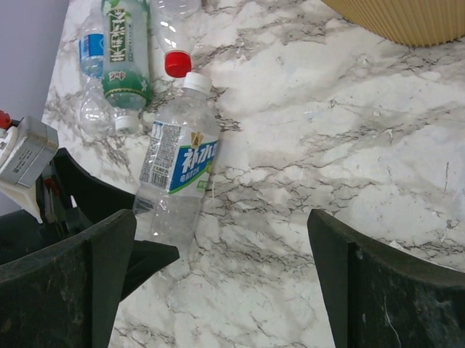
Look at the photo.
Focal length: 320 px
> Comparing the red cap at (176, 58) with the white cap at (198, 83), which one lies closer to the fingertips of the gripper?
white cap
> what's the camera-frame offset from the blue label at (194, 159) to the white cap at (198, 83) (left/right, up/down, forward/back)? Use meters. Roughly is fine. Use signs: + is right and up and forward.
[0.00, 0.09, 0.01]
